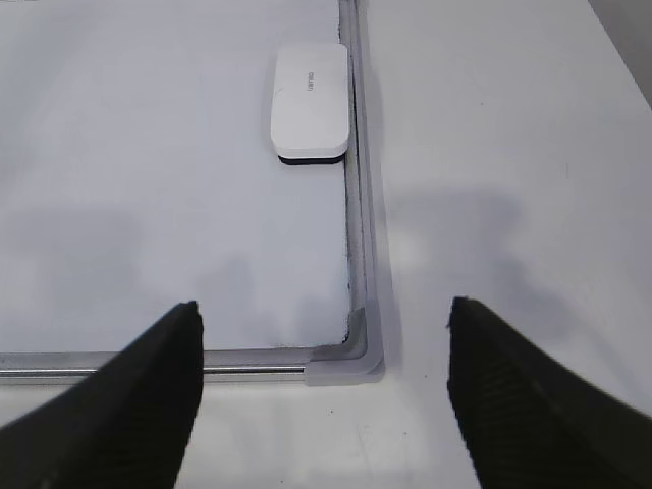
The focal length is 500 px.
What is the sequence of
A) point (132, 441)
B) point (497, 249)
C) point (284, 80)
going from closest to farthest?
point (132, 441) → point (497, 249) → point (284, 80)

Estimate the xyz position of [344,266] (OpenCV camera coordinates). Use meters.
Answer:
(0.011, 0.028, 0.340)

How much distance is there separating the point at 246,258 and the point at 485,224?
0.569ft

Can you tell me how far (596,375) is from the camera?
298 mm

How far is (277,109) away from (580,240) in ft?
0.79

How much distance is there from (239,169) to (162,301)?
0.398 feet

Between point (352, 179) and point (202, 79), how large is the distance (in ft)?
0.61

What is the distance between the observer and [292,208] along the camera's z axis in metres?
0.37

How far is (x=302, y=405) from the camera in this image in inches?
11.47

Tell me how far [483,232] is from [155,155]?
0.26m

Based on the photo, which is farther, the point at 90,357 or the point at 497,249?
the point at 497,249

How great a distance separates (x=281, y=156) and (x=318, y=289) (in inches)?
4.60

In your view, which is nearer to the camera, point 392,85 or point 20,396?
point 20,396

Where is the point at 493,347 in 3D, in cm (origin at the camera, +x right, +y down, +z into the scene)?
(3.1, 2.3, 9.6)

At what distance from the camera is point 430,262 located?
346mm

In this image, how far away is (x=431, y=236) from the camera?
359 millimetres

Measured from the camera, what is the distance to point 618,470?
2.42 inches

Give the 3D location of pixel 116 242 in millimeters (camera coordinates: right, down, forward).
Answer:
(-151, 12, 357)

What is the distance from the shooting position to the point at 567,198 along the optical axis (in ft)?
1.23

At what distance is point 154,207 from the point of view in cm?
37.5

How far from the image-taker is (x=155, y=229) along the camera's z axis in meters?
0.36

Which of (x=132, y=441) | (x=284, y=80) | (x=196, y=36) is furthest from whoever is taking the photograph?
(x=196, y=36)

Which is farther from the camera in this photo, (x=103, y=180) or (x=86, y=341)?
(x=103, y=180)
